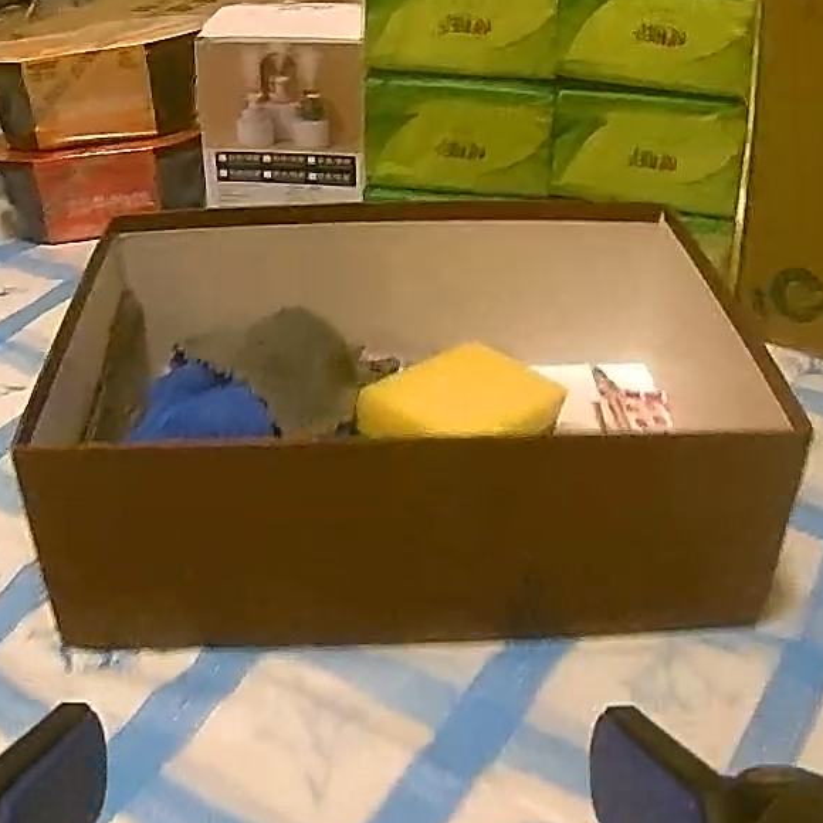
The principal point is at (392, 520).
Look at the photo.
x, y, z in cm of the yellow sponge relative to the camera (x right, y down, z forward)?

(6.6, -4.2, 57.6)

